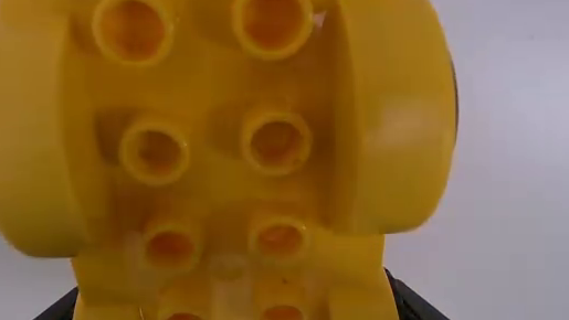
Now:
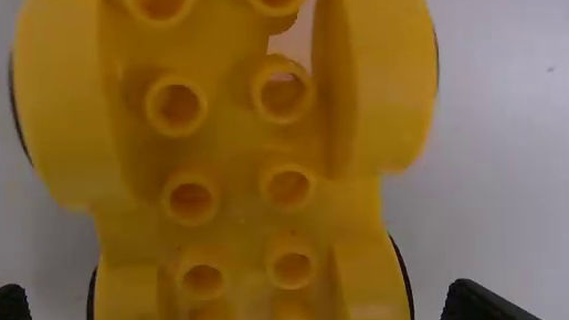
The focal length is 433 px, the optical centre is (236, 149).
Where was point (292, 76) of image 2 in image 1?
moved
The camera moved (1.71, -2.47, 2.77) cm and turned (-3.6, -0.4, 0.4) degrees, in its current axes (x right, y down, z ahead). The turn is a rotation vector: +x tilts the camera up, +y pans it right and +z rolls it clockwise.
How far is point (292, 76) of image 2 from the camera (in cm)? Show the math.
Match in image 1: it moved, so can't triangulate
Depth by eye ~ 6.5 cm
